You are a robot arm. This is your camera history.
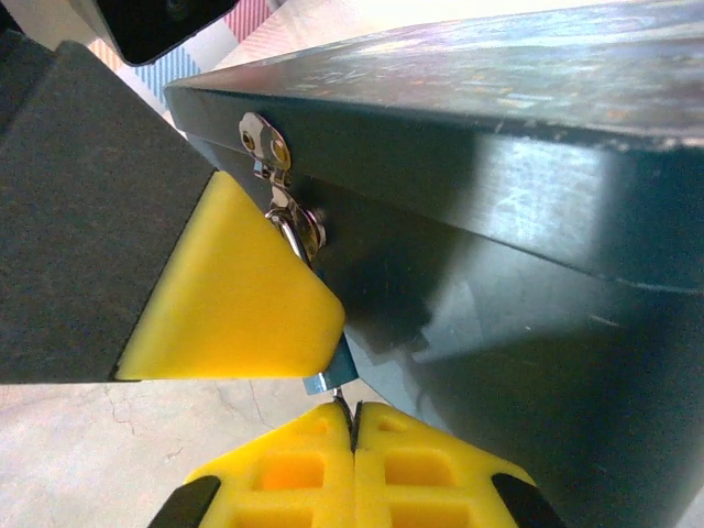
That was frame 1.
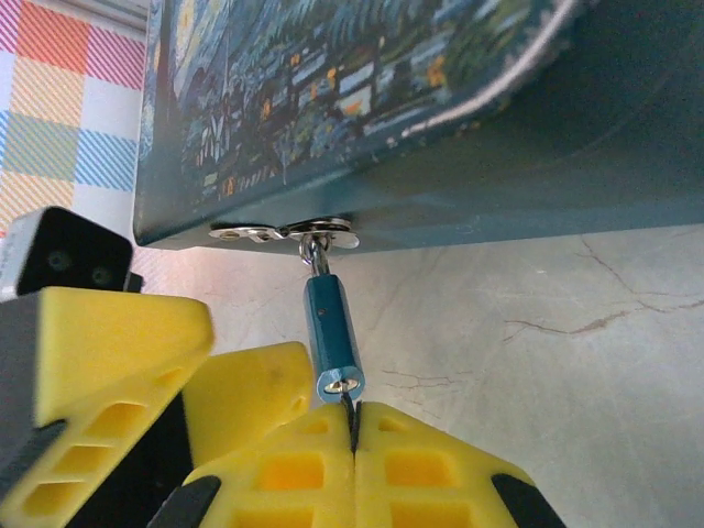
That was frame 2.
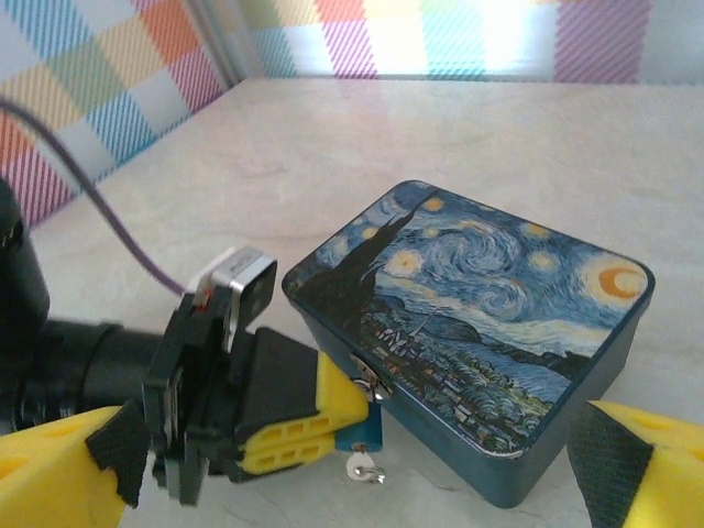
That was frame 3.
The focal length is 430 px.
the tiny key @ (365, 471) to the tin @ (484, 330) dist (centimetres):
11.1
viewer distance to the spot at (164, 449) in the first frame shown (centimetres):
21.2
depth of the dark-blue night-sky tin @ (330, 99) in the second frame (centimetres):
5.9
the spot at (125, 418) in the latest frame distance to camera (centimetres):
8.8
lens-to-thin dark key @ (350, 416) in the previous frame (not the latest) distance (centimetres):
8.3
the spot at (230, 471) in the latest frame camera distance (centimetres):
21.2
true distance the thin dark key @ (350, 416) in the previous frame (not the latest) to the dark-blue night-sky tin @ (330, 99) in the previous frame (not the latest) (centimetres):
5.7
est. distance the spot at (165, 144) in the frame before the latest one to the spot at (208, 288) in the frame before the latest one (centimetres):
20.3
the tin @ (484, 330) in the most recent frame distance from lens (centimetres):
21.4
